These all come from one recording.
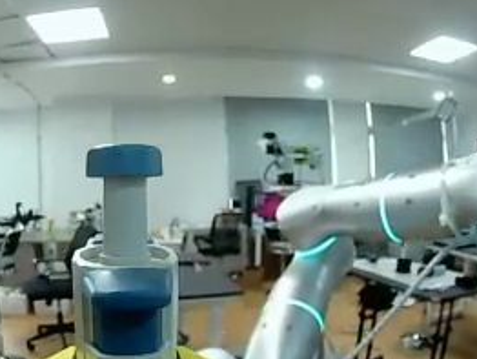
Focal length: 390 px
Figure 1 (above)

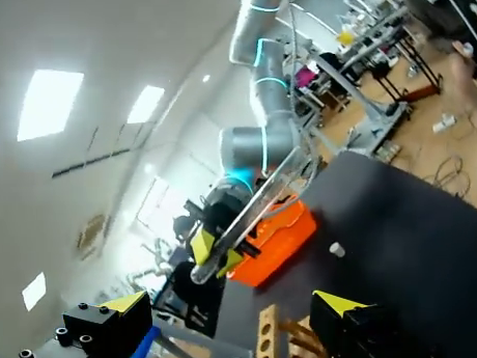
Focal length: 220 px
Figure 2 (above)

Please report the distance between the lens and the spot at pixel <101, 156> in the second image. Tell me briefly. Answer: 2.75 m from the camera.
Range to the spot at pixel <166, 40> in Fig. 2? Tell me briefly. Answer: 2.33 m from the camera.
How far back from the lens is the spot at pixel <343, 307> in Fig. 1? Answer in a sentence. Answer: It's about 3.98 m away.
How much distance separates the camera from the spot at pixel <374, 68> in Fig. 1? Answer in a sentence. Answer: Its depth is about 4.21 m.
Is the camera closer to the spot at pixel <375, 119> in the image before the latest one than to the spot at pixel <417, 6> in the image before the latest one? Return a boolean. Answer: false
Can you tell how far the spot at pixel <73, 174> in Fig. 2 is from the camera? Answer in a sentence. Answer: It's about 2.25 m away.
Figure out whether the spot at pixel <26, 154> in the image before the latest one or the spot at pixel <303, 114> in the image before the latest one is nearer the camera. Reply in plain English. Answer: Going with the spot at pixel <26, 154> in the image before the latest one.
